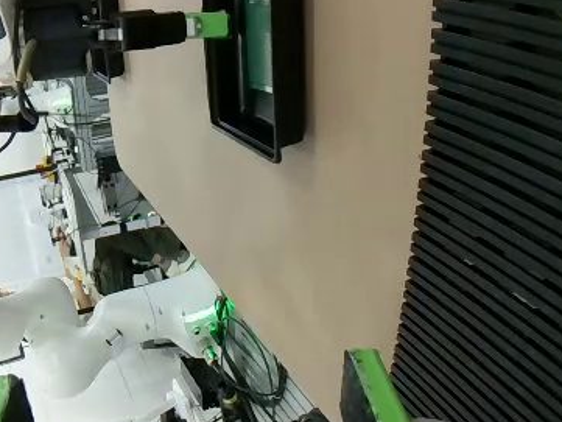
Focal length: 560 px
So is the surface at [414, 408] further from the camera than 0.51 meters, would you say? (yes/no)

No

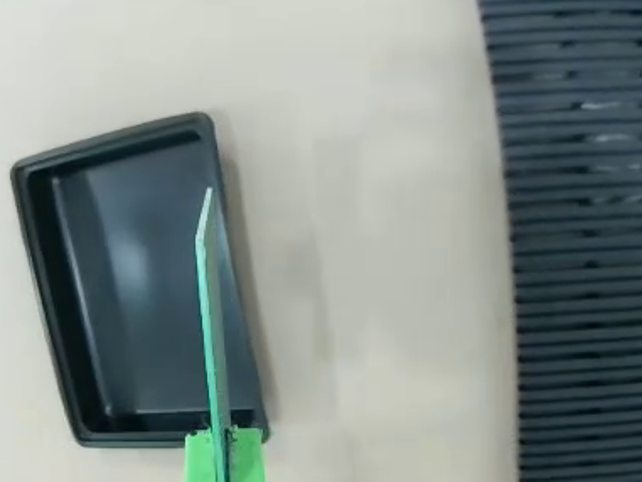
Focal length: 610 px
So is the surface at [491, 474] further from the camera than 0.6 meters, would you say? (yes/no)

No

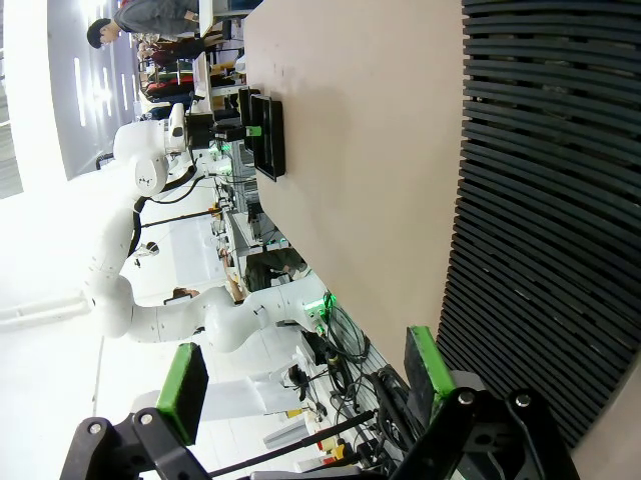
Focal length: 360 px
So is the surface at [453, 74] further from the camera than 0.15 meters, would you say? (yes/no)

Yes

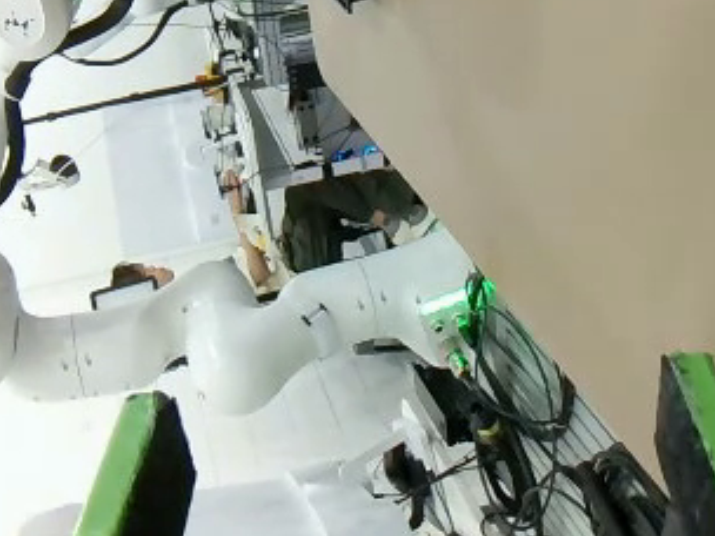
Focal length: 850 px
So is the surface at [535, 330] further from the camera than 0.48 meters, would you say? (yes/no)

Yes

